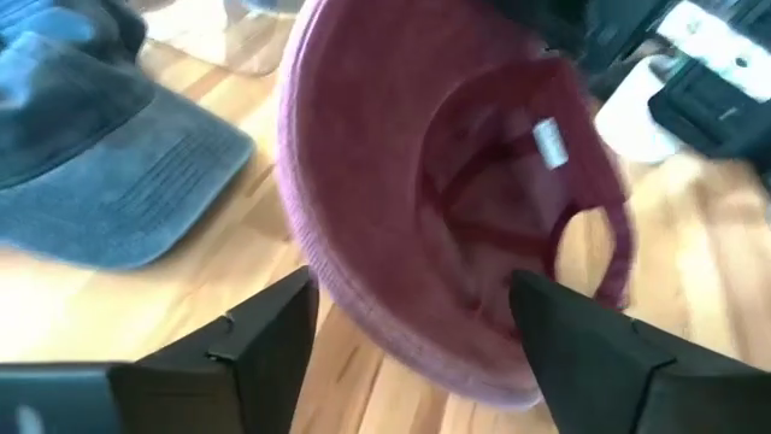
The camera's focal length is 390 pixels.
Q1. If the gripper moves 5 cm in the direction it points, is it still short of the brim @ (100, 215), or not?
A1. Yes

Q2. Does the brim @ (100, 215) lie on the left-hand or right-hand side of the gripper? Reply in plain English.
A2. The brim @ (100, 215) is positioned to the gripper's left.

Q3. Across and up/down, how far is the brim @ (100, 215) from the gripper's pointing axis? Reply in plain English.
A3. The sideways and vertical offset from the gripper's axis to the brim @ (100, 215) is 18.5 cm left and 2.1 cm down.

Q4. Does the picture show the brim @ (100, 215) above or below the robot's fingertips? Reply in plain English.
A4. The brim @ (100, 215) appears above the robot's fingertips in the picture.

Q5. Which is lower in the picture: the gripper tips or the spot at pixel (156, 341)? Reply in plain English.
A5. In the picture, the spot at pixel (156, 341) appears lower than the gripper tips.

